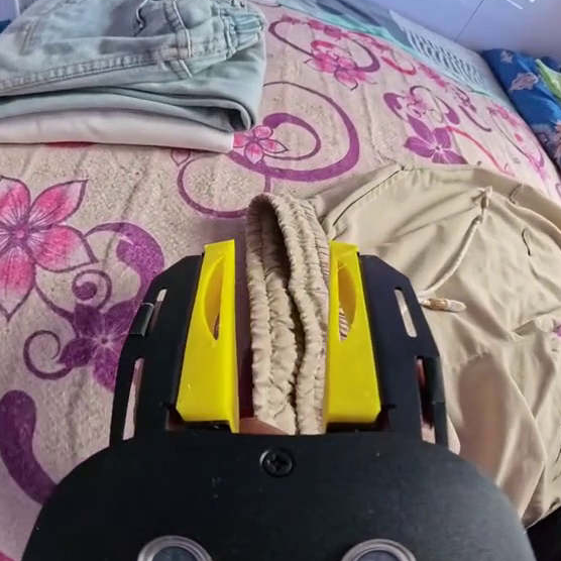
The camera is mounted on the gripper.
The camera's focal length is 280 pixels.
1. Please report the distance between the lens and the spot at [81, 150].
It's roughly 24.8 cm from the lens.
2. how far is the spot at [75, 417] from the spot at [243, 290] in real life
Straight line: 17.0 cm.
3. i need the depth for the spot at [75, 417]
That's 16.4 cm.
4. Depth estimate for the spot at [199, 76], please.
24.5 cm.
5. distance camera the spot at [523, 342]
That's 27.8 cm.
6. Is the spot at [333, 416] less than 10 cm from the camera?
yep
